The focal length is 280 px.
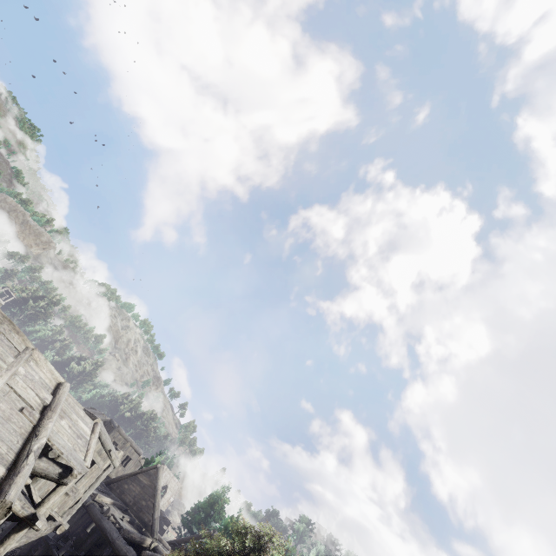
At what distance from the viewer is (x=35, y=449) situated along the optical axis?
28.6 ft

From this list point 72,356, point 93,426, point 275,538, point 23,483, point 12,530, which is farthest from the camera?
point 72,356

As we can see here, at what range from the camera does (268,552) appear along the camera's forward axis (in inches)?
574

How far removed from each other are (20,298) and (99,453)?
84.6 metres

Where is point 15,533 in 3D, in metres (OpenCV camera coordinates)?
(-8.70, 8.47, 9.20)

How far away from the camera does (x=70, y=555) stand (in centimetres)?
1692

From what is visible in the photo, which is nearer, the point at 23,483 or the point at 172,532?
the point at 23,483

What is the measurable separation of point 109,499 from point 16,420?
14508mm

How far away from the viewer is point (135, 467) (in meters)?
32.1

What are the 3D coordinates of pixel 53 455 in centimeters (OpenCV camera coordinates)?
(-796, 630, 986)

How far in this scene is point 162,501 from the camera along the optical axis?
4572 centimetres

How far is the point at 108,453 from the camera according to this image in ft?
43.9

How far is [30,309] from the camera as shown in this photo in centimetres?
6838

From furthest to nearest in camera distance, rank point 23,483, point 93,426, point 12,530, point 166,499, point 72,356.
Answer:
point 72,356 > point 166,499 > point 93,426 > point 12,530 > point 23,483

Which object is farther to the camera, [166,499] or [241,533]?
[166,499]

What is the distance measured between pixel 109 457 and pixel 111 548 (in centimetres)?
624

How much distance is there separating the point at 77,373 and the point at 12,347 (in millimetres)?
65063

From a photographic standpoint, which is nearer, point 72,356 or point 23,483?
point 23,483

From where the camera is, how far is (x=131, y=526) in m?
17.3

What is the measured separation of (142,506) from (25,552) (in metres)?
8.11

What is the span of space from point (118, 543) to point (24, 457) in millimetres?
11334

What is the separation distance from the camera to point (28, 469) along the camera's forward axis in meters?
7.96

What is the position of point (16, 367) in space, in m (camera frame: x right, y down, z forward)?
(-9.57, 3.28, 10.16)
